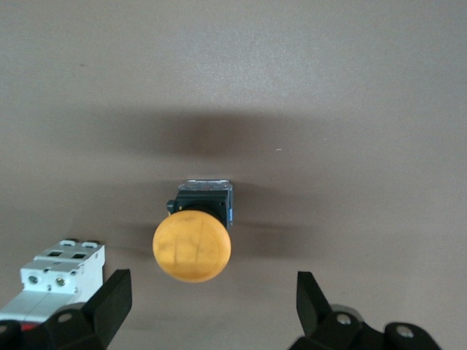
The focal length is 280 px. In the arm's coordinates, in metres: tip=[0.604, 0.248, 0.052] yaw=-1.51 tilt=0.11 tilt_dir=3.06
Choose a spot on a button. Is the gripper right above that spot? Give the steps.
Button: pixel (192, 246)
Spot straight below the gripper: (221, 236)
Gap right in the picture ≈ -0.009 m
Gap up in the picture ≈ 0.032 m (as if seen from straight overhead; perspective puts the point's pixel below the landing spot)
Picture right, in the arm's axes = (cos(yaw), sin(yaw)) = (cos(-1.51), sin(-1.51)) = (0.061, -0.998)
Picture up, in the arm's axes = (-sin(yaw), cos(yaw)) = (0.998, 0.061)
Move = gap right × picture right + gap up × picture up = -0.009 × (0.061, -0.998) + 0.032 × (0.998, 0.061) = (0.031, 0.011) m
Goal = tip + move = (0.604, 0.248) + (0.031, 0.011) = (0.635, 0.259) m
Length of the move = √(0.031² + 0.011²) = 0.033 m
Lined up (within 0.02 m)? 0.033 ≥ 0.02, so no
